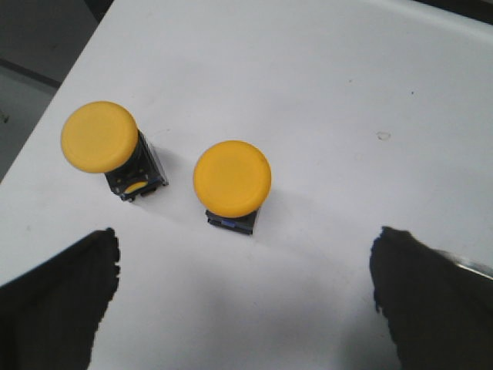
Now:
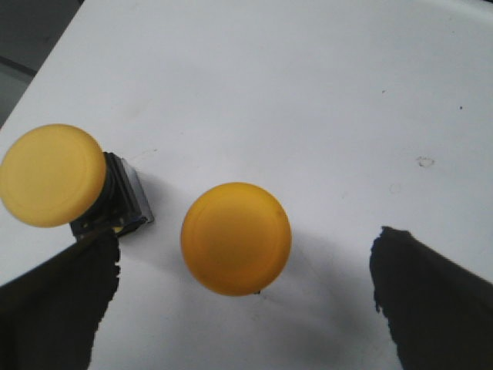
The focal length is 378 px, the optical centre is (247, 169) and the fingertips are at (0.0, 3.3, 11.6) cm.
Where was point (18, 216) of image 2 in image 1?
[75, 164]
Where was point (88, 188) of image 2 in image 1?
[126, 146]
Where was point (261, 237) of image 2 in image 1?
[250, 175]
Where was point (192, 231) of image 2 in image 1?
[201, 173]
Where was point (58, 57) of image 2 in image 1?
[89, 58]
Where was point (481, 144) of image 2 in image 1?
[428, 122]
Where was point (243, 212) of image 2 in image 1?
[237, 159]
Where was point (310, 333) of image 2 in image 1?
[293, 268]
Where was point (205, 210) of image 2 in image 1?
[210, 158]
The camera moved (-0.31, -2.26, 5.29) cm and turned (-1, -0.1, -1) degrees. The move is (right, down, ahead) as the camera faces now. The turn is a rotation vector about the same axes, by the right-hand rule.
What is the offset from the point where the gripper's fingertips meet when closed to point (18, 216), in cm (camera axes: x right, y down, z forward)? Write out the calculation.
Same point in image 1: (75, 164)
Lens distortion: small
Corrected for the turn = (75, 164) rotated by (1, 0.1, 1) degrees = (76, 154)
Disparity in y = 154 - 216 = -62 px
Pixels from centre = 154 - 169 = -15 px
Depth = (focal length · move down - pixels from centre · move ahead) / disparity = (378 · (-2.26) - (-15) · 5.29) / (-62) = (-854.28 - (-79.35)) / (-62) = -774.93 / (-62) = 12.5 cm
Right of the camera = (x - centre x) · depth / focal length = (18 - 247) · 12.5 / 378 = -7.6 cm
Down from the camera = (y - centre y) · depth / focal length = (216 - 169) · 12.5 / 378 = 1.6 cm
From the fingertips = (right, down, depth) - fingertips = (-7.6, 1.6, 12.5) - (0.0, 3.3, 11.6) = (-7.6, -1.7, 0.9) cm
Would closing now pinch that exact spot? no
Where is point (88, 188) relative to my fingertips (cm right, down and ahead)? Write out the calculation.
Same point in image 1: (126, 146)
Lens distortion: small
Corrected for the turn = (126, 146) rotated by (1, 0.1, 1) degrees = (127, 137)
Disparity in y = 137 - 188 = -51 px
Pixels from centre = 137 - 169 = -32 px
Depth = (focal length · move down - pixels from centre · move ahead) / disparity = (378 · (-2.26) - (-32) · 5.29) / (-51) = (-854.28 - (-169.28)) / (-51) = -685 / (-51) = 13.4 cm
Right of the camera = (x - centre x) · depth / focal length = (88 - 247) · 13.4 / 378 = -5.6 cm
Down from the camera = (y - centre y) · depth / focal length = (188 - 169) · 13.4 / 378 = 0.7 cm
From the fingertips = (right, down, depth) - fingertips = (-5.6, 0.7, 13.4) - (0.0, 3.3, 11.6) = (-5.6, -2.6, 1.8) cm
Would closing now pinch that exact spot? no
